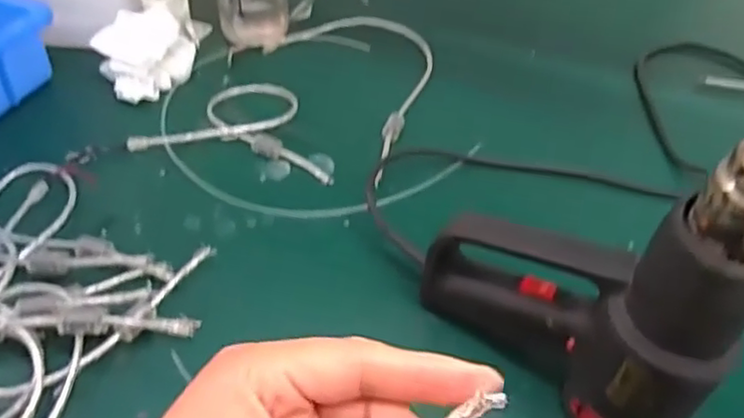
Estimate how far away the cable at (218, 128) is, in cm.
59.9
